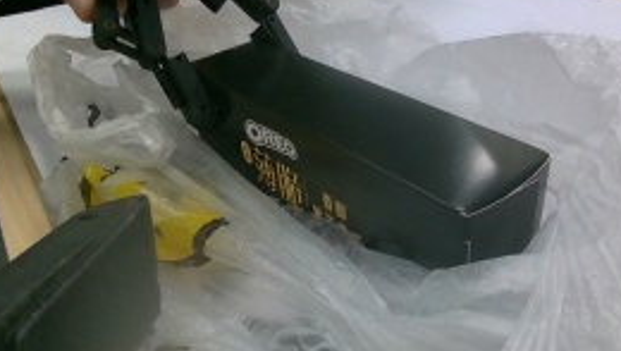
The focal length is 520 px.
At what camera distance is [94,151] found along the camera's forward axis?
25.2 cm

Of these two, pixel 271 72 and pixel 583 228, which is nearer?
pixel 583 228

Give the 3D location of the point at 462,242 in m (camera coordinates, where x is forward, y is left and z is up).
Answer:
(0.176, -0.053, -0.023)

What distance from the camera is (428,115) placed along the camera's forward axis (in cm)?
21.4

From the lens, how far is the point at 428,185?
18.2 cm

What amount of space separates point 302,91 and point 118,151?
0.295 feet

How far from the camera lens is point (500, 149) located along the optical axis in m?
0.193

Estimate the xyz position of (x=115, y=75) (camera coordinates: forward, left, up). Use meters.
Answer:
(0.311, 0.112, 0.058)

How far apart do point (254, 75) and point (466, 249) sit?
0.454ft

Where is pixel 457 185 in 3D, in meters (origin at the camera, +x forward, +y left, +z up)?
(0.180, -0.052, -0.003)

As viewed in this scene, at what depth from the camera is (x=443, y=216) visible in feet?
0.581

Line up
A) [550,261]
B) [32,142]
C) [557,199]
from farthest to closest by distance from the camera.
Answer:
[32,142], [557,199], [550,261]

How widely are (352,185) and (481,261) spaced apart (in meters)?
0.057

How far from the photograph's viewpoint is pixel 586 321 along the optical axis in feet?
0.574

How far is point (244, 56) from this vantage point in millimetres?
280

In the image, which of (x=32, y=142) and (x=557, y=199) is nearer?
(x=557, y=199)

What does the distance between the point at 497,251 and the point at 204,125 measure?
0.155 meters

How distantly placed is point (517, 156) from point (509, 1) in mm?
351

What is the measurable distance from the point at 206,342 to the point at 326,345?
45mm

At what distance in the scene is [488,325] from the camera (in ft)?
0.573

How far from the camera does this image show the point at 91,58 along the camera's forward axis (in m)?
0.317

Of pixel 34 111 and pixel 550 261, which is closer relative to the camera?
pixel 550 261

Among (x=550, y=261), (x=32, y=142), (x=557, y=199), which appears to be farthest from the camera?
(x=32, y=142)
